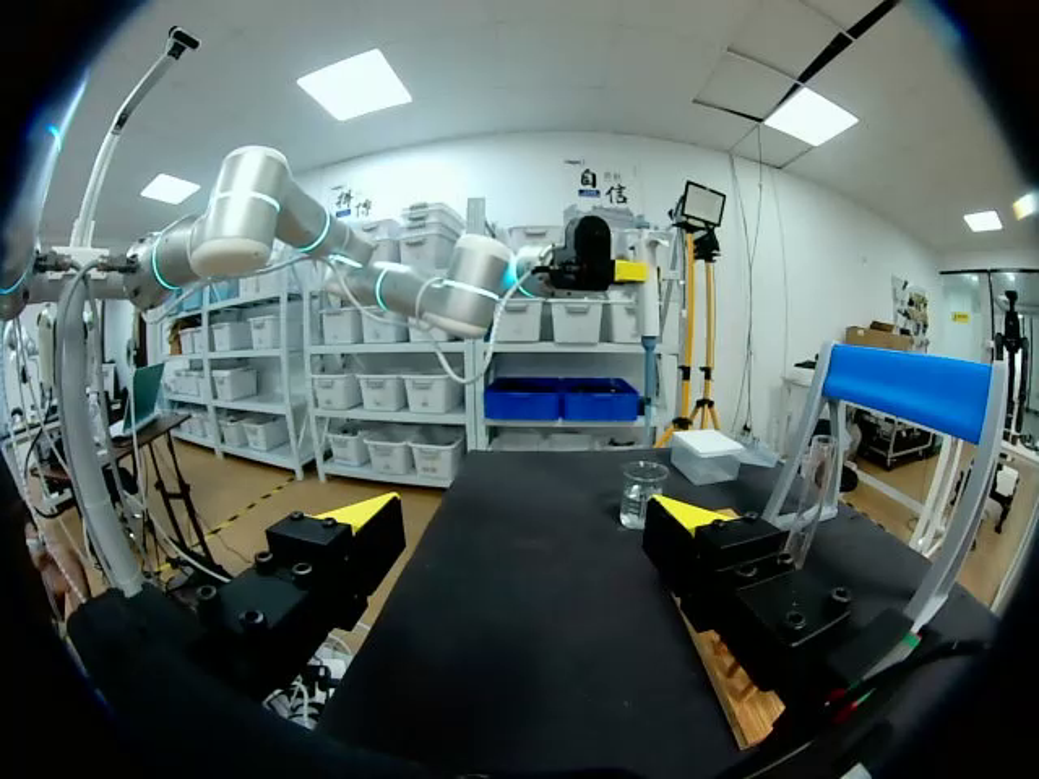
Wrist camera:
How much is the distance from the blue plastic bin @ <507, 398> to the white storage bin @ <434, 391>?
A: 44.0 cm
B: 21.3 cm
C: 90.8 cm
A
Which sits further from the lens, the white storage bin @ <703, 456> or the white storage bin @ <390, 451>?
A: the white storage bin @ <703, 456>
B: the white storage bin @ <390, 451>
B
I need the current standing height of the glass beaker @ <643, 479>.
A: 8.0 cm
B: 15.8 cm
A
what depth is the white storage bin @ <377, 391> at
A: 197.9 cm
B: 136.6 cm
A
